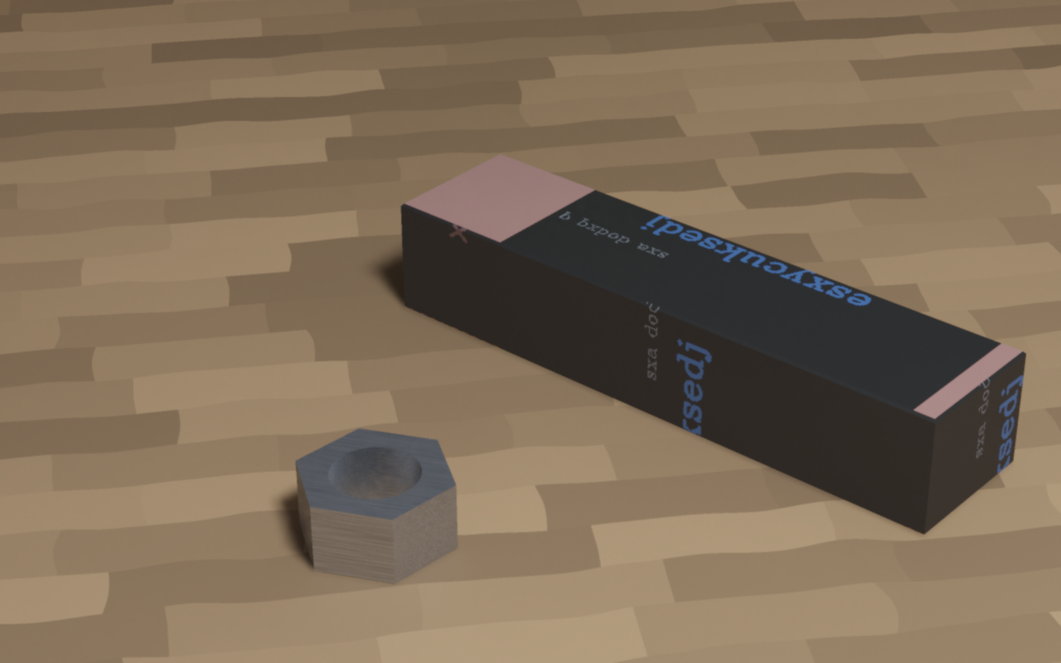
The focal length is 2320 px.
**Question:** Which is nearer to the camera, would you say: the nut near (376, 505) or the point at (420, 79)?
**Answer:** nut near (376, 505)

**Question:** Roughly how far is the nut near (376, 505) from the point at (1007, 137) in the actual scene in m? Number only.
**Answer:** 0.332

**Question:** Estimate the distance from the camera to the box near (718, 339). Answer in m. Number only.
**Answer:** 0.637

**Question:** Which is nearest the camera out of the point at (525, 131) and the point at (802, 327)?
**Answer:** point at (802, 327)

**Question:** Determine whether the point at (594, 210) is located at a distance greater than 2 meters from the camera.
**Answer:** No

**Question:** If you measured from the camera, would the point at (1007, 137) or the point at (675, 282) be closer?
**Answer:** point at (675, 282)

